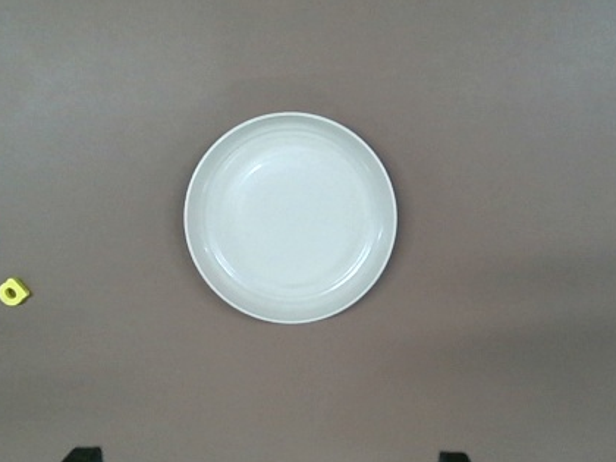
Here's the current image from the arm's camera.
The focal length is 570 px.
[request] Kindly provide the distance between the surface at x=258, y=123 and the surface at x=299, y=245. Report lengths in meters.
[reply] As the crow flies, the surface at x=258, y=123 to the surface at x=299, y=245 is 0.122m.
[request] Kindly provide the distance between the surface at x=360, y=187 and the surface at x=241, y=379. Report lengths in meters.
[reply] As the crow flies, the surface at x=360, y=187 to the surface at x=241, y=379 is 0.231m.
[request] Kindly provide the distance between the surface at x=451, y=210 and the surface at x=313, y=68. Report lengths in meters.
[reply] As the crow flies, the surface at x=451, y=210 to the surface at x=313, y=68 is 0.189m.
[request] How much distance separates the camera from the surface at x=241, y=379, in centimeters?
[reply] The range from the camera to the surface at x=241, y=379 is 58.0cm.
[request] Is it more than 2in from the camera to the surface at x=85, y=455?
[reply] Yes
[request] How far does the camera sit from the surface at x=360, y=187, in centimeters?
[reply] The z-distance from the camera to the surface at x=360, y=187 is 54.6cm.
